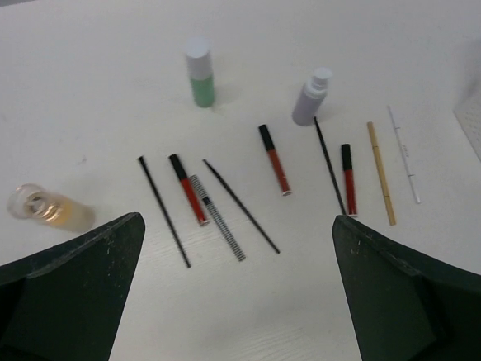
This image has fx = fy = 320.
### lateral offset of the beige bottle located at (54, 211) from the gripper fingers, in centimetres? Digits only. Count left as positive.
19

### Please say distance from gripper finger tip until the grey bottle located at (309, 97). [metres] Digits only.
0.29

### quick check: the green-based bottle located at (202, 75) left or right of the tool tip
left

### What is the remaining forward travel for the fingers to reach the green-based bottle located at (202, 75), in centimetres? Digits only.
27

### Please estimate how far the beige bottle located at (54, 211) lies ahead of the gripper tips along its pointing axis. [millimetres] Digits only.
101

